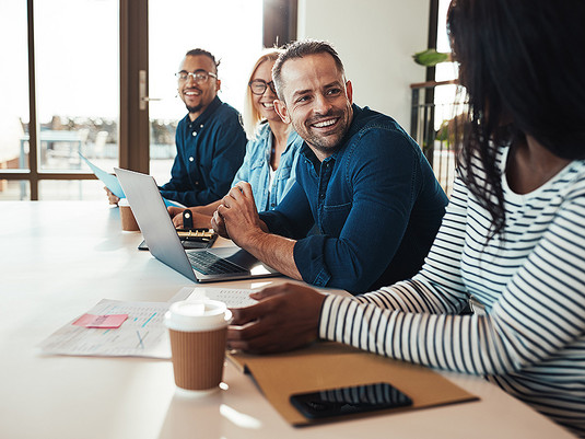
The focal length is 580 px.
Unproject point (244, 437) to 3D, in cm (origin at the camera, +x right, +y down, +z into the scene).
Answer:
(-5, 23, 62)

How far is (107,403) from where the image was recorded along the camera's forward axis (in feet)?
2.30

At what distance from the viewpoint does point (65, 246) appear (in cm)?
164

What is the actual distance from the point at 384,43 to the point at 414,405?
4043 millimetres

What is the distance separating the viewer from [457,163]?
1032 millimetres

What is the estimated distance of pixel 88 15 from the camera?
4102 mm

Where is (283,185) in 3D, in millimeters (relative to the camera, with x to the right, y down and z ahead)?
(-34, -132, 2257)

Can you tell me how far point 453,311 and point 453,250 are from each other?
0.13 meters

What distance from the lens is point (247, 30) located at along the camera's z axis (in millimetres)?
4350

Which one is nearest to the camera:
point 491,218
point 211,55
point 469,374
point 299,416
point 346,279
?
point 299,416

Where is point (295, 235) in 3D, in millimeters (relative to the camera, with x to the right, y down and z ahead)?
(11, 54, 1902)

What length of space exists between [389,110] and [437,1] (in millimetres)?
948

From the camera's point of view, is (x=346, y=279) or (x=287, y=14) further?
(x=287, y=14)

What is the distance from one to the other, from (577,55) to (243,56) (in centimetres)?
382

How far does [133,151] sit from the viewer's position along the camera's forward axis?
14.0 feet

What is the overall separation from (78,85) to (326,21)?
6.08ft

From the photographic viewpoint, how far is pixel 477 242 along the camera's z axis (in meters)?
0.97

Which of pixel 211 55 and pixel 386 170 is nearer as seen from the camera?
pixel 386 170

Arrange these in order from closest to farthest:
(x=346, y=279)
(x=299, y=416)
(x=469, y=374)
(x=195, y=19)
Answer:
1. (x=299, y=416)
2. (x=469, y=374)
3. (x=346, y=279)
4. (x=195, y=19)

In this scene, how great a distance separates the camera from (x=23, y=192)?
14.1 feet

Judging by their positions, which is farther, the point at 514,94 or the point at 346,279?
the point at 346,279

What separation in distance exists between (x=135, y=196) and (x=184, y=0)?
311cm

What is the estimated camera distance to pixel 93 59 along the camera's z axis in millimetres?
4148
